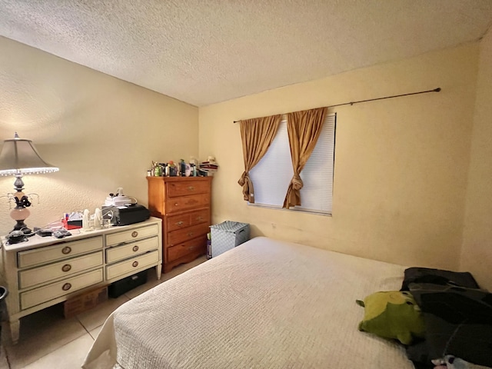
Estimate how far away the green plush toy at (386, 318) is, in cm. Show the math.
Edges: (358, 325), (424, 325)
True size ~ 33.8 cm
Size in the image = 424 - 358 = 66 px
Focal length ~ 200 px
Distance from the camera = focal length * true size / size in the image = 200 * 33.8 / 66 = 102.4 cm
